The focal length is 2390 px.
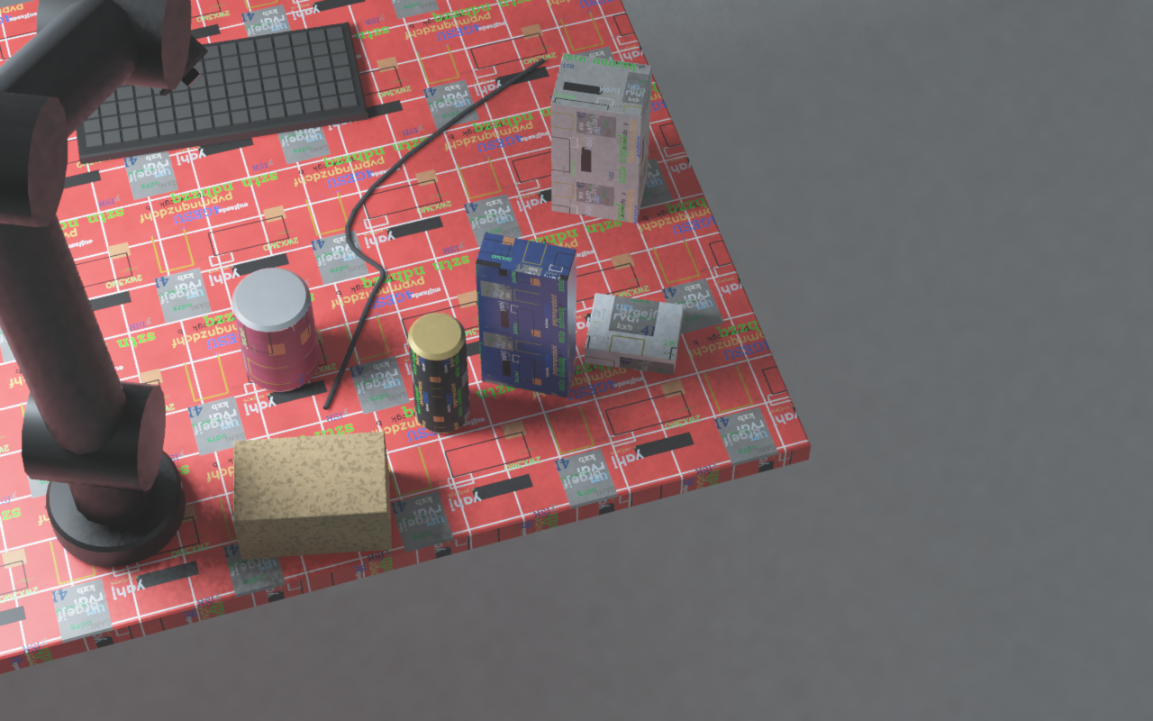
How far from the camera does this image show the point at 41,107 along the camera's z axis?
1.697 m

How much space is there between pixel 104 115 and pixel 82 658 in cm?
98.1

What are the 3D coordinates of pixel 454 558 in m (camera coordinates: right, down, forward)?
(-0.168, 0.272, 3.286)

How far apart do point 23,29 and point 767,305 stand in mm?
1323

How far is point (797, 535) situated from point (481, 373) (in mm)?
1098

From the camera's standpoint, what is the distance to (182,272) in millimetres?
2395

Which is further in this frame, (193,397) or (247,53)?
(247,53)

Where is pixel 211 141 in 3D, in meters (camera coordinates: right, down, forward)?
(-0.380, -0.227, 2.482)

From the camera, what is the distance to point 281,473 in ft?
7.159

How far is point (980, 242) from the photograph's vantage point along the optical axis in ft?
11.782

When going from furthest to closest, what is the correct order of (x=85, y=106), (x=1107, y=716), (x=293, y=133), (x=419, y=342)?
(x=1107, y=716)
(x=293, y=133)
(x=419, y=342)
(x=85, y=106)

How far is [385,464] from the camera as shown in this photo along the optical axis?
7.209ft

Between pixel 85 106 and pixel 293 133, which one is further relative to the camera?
pixel 293 133

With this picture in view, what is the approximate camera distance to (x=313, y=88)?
2.508 meters

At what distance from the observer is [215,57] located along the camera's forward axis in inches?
99.69

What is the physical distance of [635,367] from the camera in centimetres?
232.7

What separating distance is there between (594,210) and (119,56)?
66.4 cm
